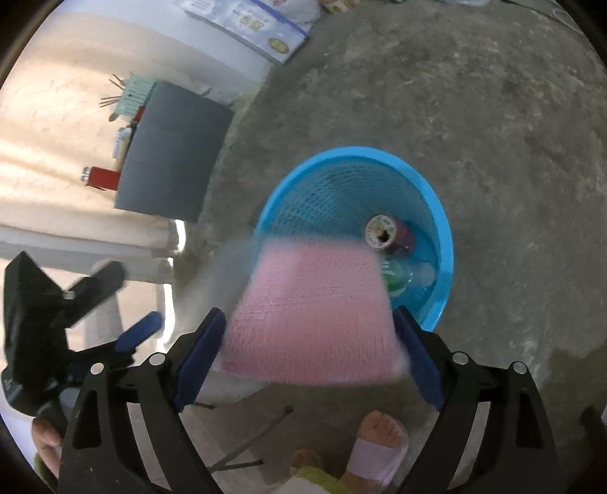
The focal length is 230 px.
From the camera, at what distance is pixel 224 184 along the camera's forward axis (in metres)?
0.87

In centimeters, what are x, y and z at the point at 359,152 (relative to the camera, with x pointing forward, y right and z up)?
(23.7, 5.1, 10.9)

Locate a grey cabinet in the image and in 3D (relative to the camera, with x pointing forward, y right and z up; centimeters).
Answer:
(170, 152), at (77.4, -58.8, 41.3)

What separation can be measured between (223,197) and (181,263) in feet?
1.46

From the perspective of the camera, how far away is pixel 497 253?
30.3 centimetres

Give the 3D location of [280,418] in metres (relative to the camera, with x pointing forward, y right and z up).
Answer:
(0.539, -0.091, -0.472)

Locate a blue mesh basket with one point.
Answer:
(444,235)

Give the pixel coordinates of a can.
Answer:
(382,231)

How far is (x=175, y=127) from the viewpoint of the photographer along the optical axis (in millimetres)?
744

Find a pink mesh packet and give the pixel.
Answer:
(310,311)

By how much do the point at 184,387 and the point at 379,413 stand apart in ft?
1.43

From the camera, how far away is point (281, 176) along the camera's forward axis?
65.8 centimetres

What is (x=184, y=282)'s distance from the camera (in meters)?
0.97

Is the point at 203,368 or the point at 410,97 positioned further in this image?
the point at 410,97

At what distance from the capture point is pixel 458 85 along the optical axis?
1.143 ft

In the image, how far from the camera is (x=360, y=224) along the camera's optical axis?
37.4cm

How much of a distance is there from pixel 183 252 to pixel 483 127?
1246mm

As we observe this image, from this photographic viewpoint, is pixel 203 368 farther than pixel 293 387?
No

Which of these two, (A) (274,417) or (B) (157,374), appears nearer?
(B) (157,374)

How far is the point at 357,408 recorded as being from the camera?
41.9 cm

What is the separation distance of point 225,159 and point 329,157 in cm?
80.3

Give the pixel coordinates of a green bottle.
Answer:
(395,278)
